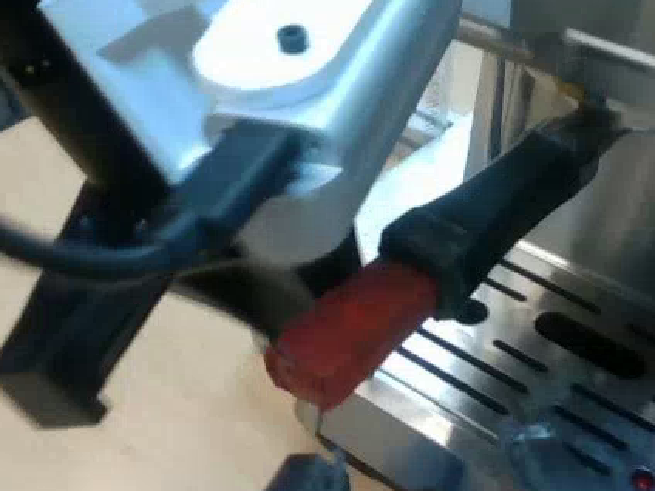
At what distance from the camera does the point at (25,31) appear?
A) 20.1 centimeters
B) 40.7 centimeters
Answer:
A)
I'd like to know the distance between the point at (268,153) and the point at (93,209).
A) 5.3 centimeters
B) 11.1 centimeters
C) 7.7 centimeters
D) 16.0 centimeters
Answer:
C)
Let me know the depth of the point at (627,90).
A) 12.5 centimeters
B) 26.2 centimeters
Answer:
B)
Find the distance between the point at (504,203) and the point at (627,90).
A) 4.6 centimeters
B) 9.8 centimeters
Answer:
A)
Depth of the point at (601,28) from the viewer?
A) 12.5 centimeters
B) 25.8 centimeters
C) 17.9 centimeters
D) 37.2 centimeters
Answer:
B)
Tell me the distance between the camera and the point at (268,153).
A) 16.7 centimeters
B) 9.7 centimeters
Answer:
A)
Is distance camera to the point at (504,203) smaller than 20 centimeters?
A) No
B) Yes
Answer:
A)
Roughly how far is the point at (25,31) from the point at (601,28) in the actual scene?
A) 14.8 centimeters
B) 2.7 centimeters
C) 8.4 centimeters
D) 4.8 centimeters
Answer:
A)
